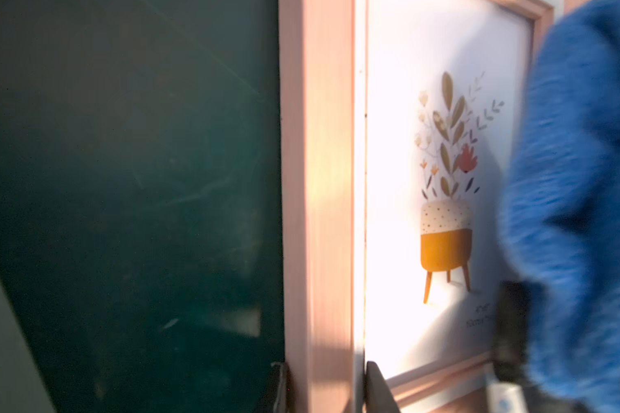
The correct sideways move for the gripper to avoid the blue cloth near <611, 216> is to the left.
The vertical direction in the image that takes the gripper away from the blue cloth near <611, 216> is down.
